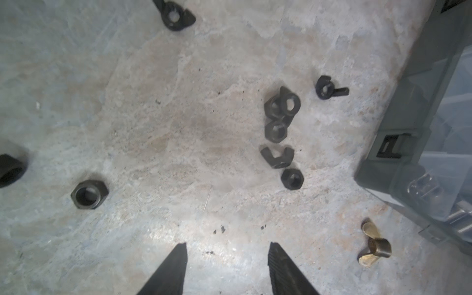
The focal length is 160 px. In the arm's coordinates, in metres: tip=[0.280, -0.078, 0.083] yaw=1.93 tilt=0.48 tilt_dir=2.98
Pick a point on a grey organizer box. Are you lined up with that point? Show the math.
Grey organizer box: pixel (415, 169)
Spot straight below the gripper: (208, 205)
Error right in the picture: about 0.210 m
Error up in the picture: about 0.033 m
Picture right, in the arm's axes = (cos(yaw), sin(yaw)) = (cos(1.93), sin(1.93)) = (-0.352, 0.936)
Picture up, in the arm's axes = (-sin(yaw), cos(yaw)) = (-0.936, -0.352)
Move = error right * picture right + error up * picture up = 0.210 * (-0.352, 0.936) + 0.033 * (-0.936, -0.352) = (-0.105, 0.185) m
Goal = tip + move = (0.280, -0.078) + (-0.105, 0.185) = (0.175, 0.107) m
Length of the move = sqrt((-0.105)^2 + 0.185^2) = 0.213 m
Lined up (within 0.02 m)? 0.213 >= 0.02, so no
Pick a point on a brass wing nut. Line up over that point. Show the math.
Brass wing nut: pixel (379, 245)
Spot straight below the gripper: (208, 205)
Error right in the picture: about 0.216 m
Error up in the picture: about -0.062 m
Picture right, in the arm's axes = (cos(yaw), sin(yaw)) = (cos(1.93), sin(1.93)) = (-0.352, 0.936)
Picture up, in the arm's axes = (-sin(yaw), cos(yaw)) = (-0.936, -0.352)
Move = error right * picture right + error up * picture up = 0.216 * (-0.352, 0.936) + (-0.062) * (-0.936, -0.352) = (-0.018, 0.224) m
Goal = tip + move = (0.280, -0.078) + (-0.018, 0.224) = (0.262, 0.146) m
Length of the move = sqrt((-0.018)^2 + 0.224^2) = 0.225 m
Lined up already (within 0.02 m)? 0.225 >= 0.02, so no
